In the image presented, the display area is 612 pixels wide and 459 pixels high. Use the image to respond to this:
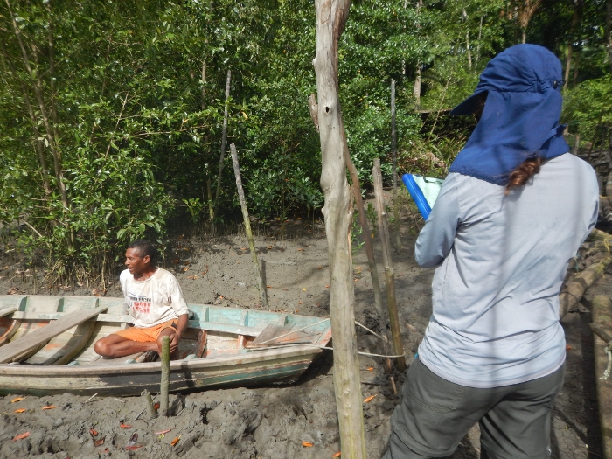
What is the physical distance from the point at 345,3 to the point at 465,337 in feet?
4.05

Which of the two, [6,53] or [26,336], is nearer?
[26,336]

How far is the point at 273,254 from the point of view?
24.8 ft

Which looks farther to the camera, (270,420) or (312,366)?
(312,366)

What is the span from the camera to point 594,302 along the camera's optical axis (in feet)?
14.2

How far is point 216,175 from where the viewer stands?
26.3 ft

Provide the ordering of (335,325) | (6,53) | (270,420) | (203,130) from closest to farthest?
(335,325) < (270,420) < (6,53) < (203,130)

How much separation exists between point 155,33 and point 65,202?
244cm

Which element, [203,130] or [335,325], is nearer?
[335,325]

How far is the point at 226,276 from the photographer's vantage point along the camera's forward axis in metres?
6.70

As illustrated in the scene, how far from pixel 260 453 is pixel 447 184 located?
260cm

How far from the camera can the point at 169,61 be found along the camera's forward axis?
6441 millimetres

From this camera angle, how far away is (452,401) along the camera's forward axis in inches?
59.6

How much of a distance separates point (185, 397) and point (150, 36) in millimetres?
4270

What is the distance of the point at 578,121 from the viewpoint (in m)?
9.58

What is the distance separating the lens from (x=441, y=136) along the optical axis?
11.6 m

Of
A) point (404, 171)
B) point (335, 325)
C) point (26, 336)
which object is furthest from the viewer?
point (404, 171)

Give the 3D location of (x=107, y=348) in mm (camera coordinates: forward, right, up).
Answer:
(3977, -1817, -1086)

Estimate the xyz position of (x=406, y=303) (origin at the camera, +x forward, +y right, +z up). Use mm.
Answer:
(5332, 1226, -910)

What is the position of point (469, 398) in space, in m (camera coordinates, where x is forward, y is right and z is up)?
(1.49, 0.56, -0.58)

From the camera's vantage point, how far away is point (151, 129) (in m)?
5.98

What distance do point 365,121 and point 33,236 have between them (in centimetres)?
626

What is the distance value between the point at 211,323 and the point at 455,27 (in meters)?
11.3
